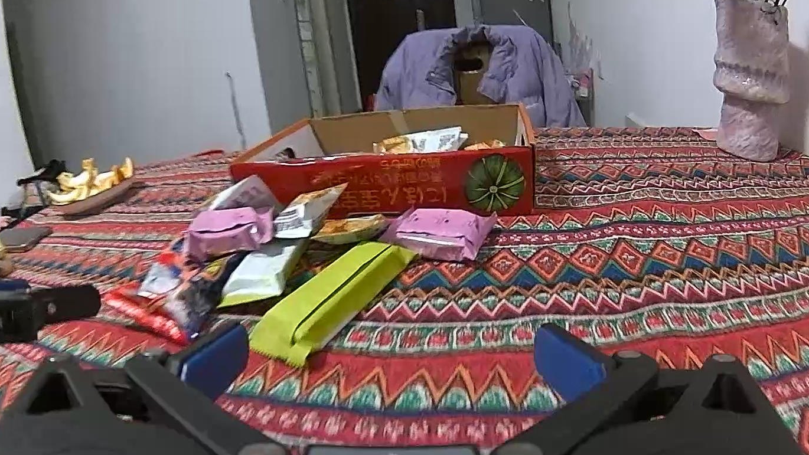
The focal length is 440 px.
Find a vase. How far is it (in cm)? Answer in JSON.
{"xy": [752, 80], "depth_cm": 43.8}
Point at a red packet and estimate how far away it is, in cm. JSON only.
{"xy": [150, 306], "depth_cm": 29.7}
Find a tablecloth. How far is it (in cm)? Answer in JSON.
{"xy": [658, 269], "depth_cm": 29.8}
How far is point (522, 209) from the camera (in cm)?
41.6
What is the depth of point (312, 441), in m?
0.206
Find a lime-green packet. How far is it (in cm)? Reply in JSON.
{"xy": [327, 298], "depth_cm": 29.4}
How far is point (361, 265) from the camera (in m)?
0.325
